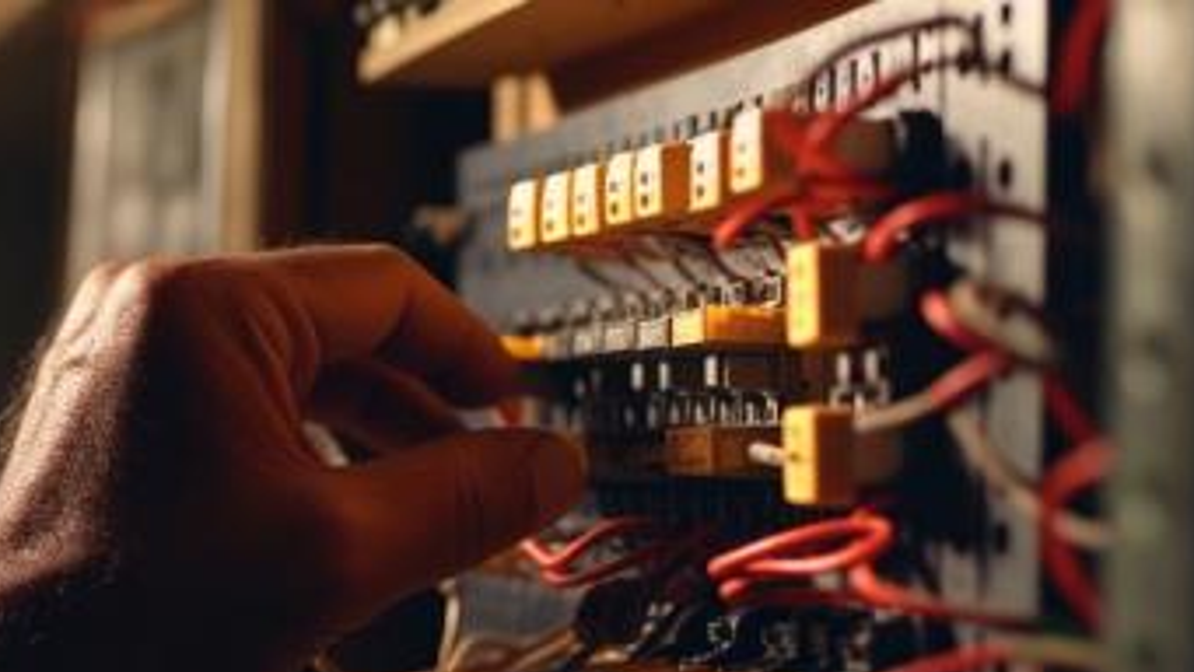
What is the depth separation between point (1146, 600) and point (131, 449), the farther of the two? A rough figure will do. Depth difference is 26 centimeters.
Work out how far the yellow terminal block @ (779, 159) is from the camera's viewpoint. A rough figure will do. The depth is 98 centimeters.
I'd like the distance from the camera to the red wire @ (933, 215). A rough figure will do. About 94 centimeters.
